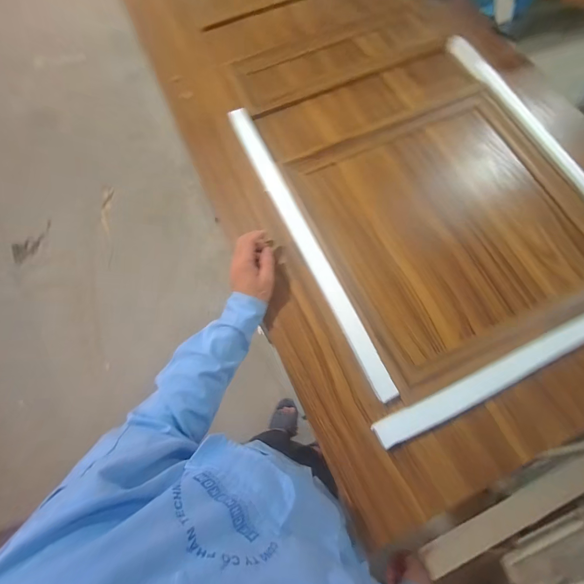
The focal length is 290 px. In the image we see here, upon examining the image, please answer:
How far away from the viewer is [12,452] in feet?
4.239

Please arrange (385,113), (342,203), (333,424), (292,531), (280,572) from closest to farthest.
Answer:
1. (280,572)
2. (292,531)
3. (333,424)
4. (342,203)
5. (385,113)

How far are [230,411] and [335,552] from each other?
1.193 meters

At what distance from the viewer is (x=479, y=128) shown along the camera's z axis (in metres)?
0.624

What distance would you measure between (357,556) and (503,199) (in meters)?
0.679

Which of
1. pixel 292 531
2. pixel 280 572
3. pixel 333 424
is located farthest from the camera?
pixel 333 424

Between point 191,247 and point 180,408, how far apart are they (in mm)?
1223

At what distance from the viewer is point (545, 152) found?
23.49 inches

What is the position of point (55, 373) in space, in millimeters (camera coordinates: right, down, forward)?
(-1110, 382, 1366)

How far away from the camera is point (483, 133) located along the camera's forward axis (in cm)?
62.0

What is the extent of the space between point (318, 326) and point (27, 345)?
1543 mm

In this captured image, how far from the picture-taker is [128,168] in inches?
70.90

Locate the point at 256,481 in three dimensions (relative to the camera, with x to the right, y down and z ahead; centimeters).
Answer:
(-3.7, 19.8, 30.4)

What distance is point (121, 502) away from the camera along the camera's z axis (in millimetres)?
216

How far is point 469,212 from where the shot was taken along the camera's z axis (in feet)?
1.907

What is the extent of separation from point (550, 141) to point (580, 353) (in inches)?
17.11

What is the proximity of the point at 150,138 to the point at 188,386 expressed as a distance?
1977 mm

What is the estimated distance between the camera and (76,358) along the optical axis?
1.384m

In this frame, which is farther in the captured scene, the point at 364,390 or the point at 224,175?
the point at 224,175

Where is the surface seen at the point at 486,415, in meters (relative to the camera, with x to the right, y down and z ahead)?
(0.310, 0.197, 0.463)

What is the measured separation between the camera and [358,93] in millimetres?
660

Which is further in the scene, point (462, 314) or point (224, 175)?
point (224, 175)

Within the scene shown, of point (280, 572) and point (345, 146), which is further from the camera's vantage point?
point (345, 146)
